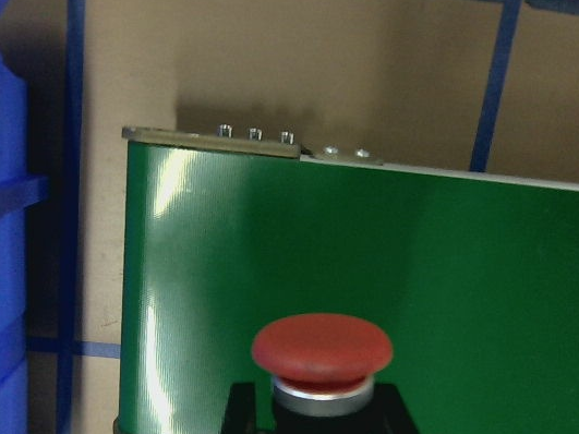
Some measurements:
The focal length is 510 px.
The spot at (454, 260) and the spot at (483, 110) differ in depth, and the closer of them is the spot at (454, 260).
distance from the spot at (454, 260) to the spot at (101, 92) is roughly 21.3 cm
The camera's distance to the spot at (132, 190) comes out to 23.2 cm.
